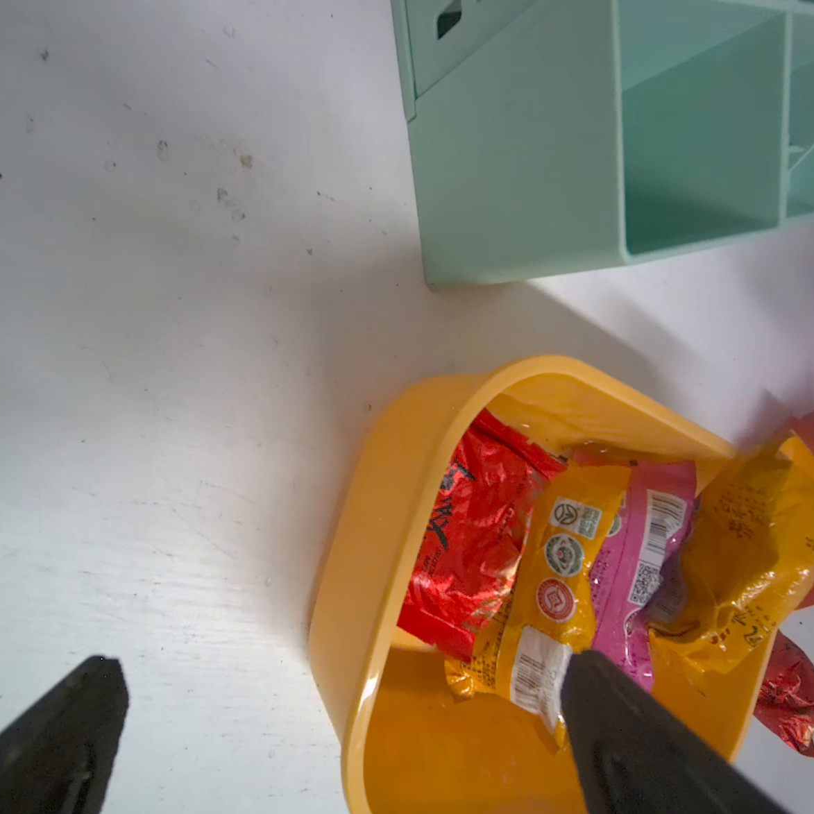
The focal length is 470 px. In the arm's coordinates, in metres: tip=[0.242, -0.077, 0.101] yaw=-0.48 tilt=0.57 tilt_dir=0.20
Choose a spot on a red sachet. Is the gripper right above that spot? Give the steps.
Red sachet: at (501, 470)
Spot straight below the gripper: (242, 525)
Error right in the picture ≈ 0.091 m
Error up in the picture ≈ 0.018 m
Picture right, in the arm's axes = (cos(yaw), sin(yaw)) = (cos(-0.48), sin(-0.48)) = (0.887, -0.462)
Picture up, in the arm's axes = (-sin(yaw), cos(yaw)) = (0.462, 0.887)
Move = error right * picture right + error up * picture up = 0.091 * (0.887, -0.462) + 0.018 * (0.462, 0.887) = (0.089, -0.026) m
Goal = tip + move = (0.242, -0.077) + (0.089, -0.026) = (0.331, -0.103) m
Distance to move = sqrt(0.089^2 + (-0.026)^2) = 0.093 m
Lined up (within 0.02 m)? 0.093 >= 0.02, so no
